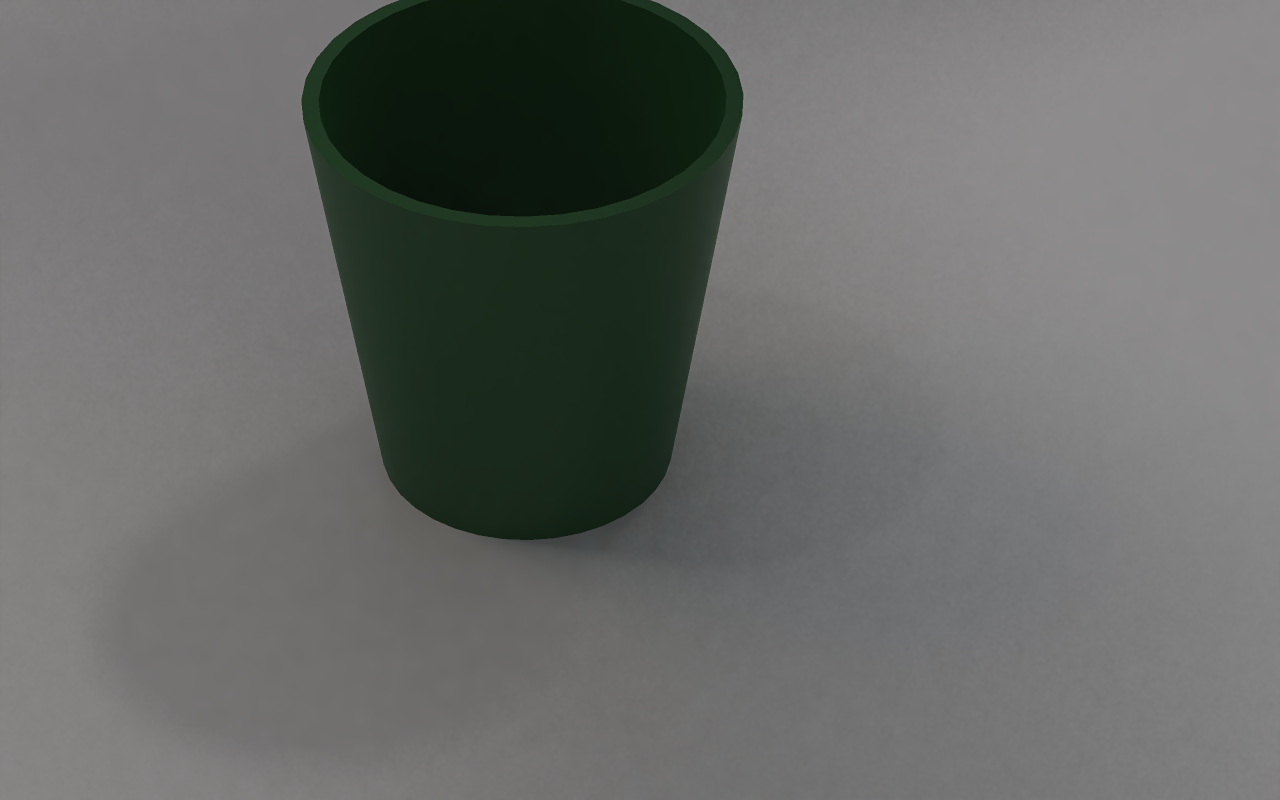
(1) Estimate the camera's range to the spot at pixel (550,685).
Solution: The scene depth at the spot at pixel (550,685) is 72.4 centimeters.
(2) How far from the cup seen at (518,313) is the spot at pixel (300,191)?
Solution: As the crow flies, the spot at pixel (300,191) to the cup seen at (518,313) is 13.9 centimeters.
(3) The cup seen at (518,313): less than 40 centimeters from camera? (Y/N)
Solution: N
(4) Tell me the distance from the viewpoint to the spot at pixel (932,83).
Solution: In this image, the depth of the spot at pixel (932,83) is roughly 87.1 centimeters.
(5) What's the distance to the spot at pixel (781,301) from the camera position?
Solution: Measured from the camera, the spot at pixel (781,301) is 81.2 centimeters away.
